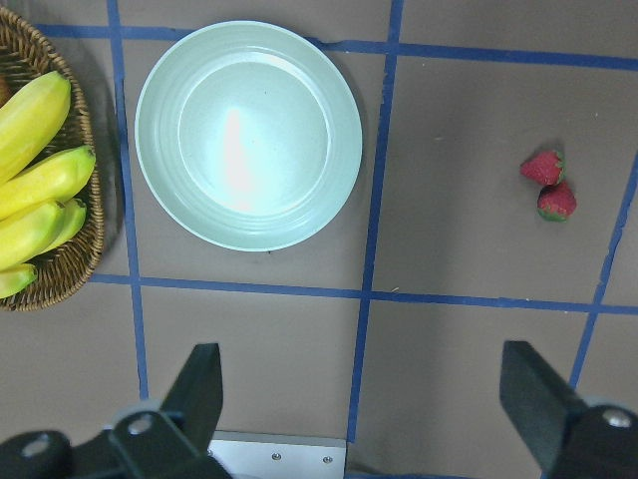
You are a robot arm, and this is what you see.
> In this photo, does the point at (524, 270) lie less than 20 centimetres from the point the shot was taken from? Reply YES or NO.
NO
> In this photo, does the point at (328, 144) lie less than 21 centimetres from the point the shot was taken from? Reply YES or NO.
NO
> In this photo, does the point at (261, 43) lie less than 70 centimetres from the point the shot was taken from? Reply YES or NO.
YES
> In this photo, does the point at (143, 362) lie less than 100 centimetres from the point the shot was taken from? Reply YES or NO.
YES
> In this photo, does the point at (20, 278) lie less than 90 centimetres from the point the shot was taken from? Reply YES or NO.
YES
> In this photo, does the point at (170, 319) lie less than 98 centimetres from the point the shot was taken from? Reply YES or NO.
YES
